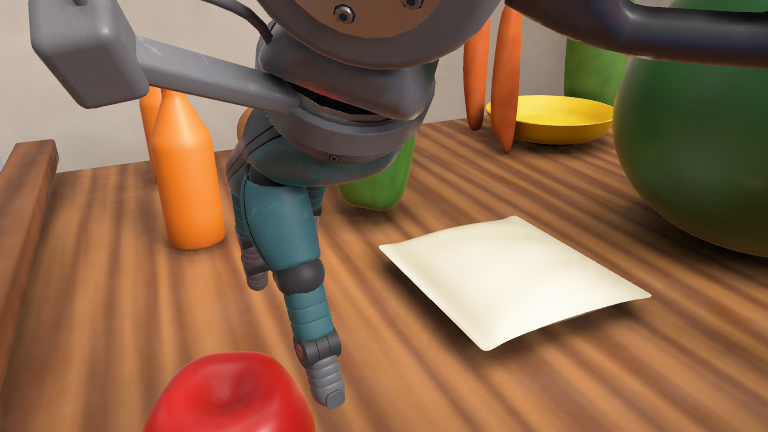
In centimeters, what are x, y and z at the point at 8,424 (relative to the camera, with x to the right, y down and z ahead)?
(-29.4, 16.3, 43.3)

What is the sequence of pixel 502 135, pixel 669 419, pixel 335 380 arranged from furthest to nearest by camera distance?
1. pixel 502 135
2. pixel 669 419
3. pixel 335 380

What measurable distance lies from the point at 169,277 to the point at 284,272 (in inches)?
17.69

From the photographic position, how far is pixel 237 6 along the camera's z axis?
0.148m

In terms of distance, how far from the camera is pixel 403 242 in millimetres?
646

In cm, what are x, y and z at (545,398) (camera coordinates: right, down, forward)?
(13.2, 14.9, 45.1)

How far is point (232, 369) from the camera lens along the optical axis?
1.093 ft

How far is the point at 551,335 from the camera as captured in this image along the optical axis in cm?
52.8

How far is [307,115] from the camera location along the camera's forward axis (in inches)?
7.14

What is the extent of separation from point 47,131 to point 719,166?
2.525 m

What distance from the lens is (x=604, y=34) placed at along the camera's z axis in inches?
5.23

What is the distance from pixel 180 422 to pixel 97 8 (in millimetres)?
237

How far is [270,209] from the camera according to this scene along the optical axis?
233 millimetres

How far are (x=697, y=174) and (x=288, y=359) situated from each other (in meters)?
0.443

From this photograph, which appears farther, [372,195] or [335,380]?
[372,195]

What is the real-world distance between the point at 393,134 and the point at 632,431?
350 mm

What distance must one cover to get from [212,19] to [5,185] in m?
1.898

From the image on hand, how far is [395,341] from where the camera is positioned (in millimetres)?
523

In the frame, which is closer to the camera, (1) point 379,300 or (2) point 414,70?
(2) point 414,70

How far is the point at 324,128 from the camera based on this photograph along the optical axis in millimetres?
181

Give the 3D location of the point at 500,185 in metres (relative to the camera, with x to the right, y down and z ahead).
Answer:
(0.189, -0.049, 0.895)

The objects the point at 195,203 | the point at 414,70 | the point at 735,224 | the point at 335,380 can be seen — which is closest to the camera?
the point at 414,70

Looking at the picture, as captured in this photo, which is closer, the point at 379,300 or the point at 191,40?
the point at 379,300
